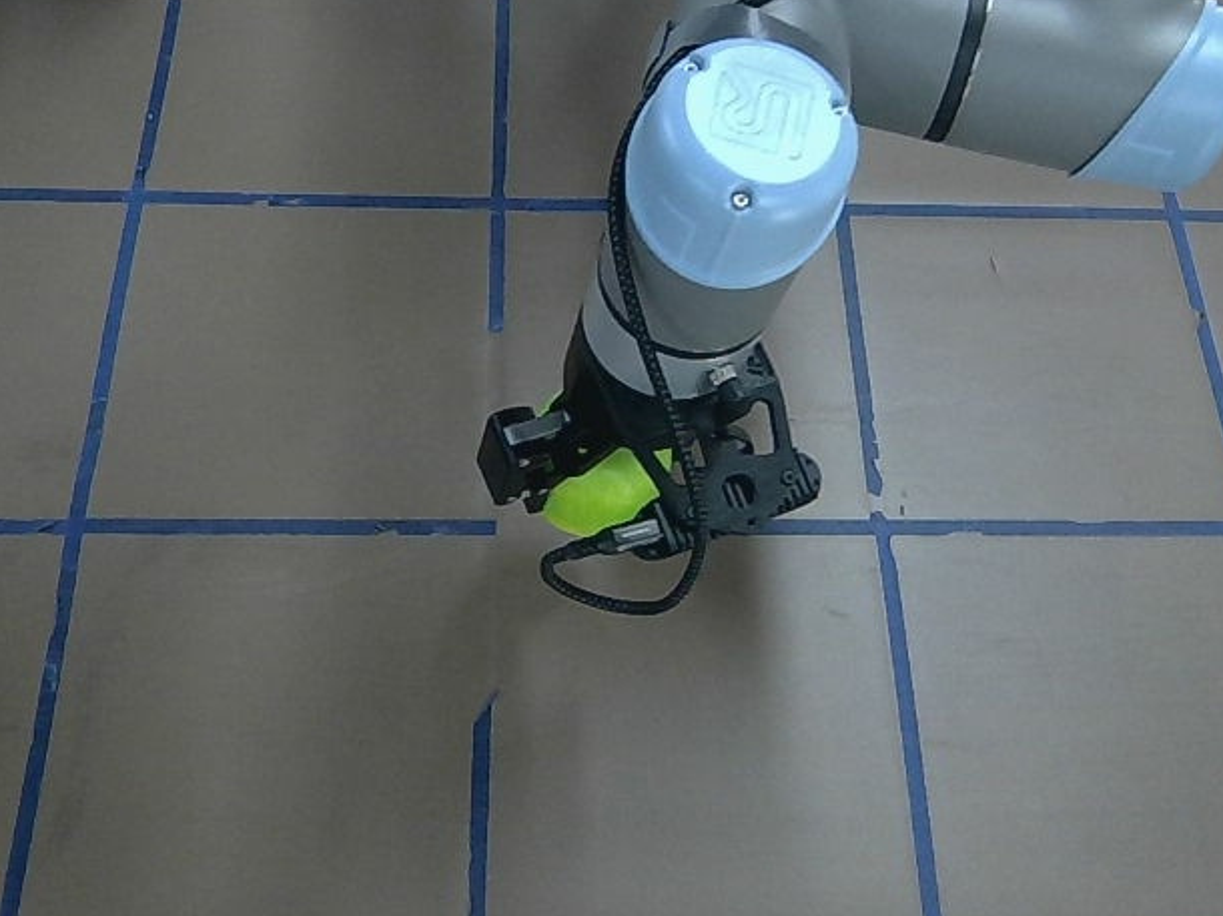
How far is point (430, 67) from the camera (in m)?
1.028
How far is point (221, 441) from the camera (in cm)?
87.2
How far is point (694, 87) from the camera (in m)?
0.473
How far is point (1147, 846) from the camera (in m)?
0.775
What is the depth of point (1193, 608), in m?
0.845
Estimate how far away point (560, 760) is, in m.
0.786
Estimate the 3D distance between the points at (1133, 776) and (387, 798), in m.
0.422
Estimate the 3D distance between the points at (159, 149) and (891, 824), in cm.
65.3
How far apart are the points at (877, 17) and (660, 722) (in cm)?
44.3
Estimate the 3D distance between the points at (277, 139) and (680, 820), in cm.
53.4
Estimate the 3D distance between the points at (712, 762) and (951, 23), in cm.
45.0
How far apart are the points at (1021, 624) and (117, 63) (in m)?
0.734
